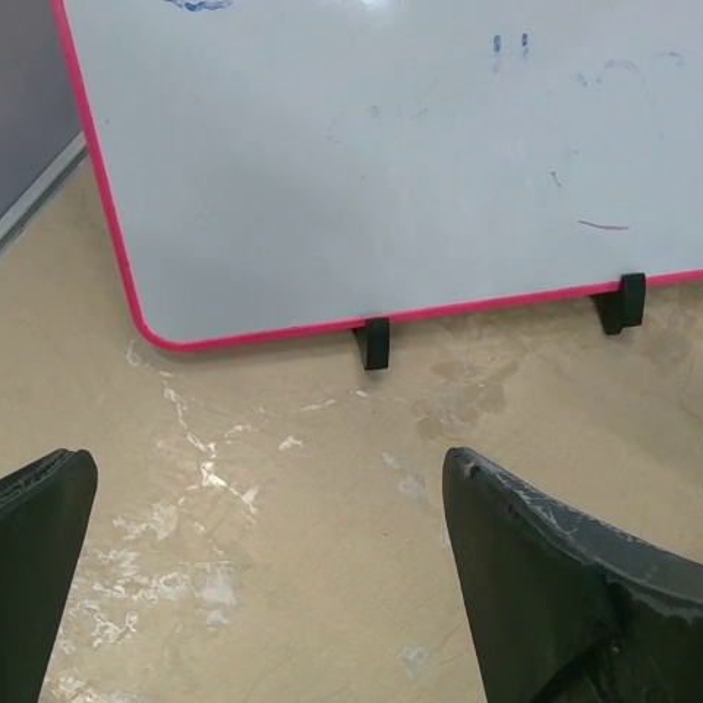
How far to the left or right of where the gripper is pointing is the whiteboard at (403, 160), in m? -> Right: 0.061 m
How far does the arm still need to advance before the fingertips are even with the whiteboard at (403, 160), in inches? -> 8.2 in
